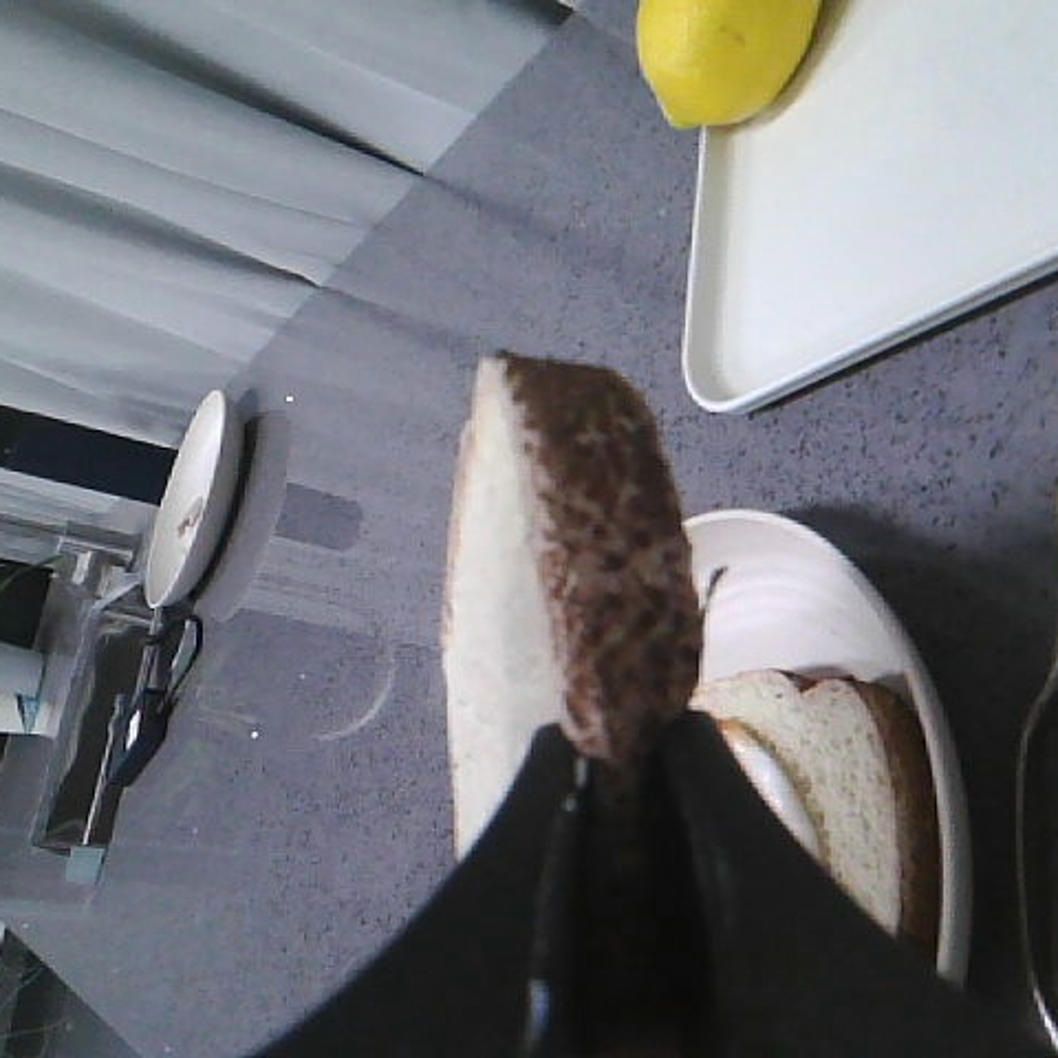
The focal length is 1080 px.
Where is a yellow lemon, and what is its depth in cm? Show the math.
Location: (717, 56)
Edges: (640, 63), (799, 63)
Span in pixels = 799 − 640 = 159 px
Actual span ≈ 5.8 cm
Distance = focal length × actual span / span in pixels = 1080 × 5.8 / 159 = 39.4 cm
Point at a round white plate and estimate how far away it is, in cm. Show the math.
Location: (192, 512)
Edges: (162, 605), (229, 404)
Span in pixels = √((229 − 162)² + (605 − 404)²) = 212 px
Actual span ≈ 19.6 cm
Distance = focal length × actual span / span in pixels = 1080 × 19.6 / 212 = 99.8 cm
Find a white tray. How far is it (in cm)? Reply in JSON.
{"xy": [953, 148], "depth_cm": 32.5}
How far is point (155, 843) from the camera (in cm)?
88.8
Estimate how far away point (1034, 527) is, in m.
0.265
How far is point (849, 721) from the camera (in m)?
0.264
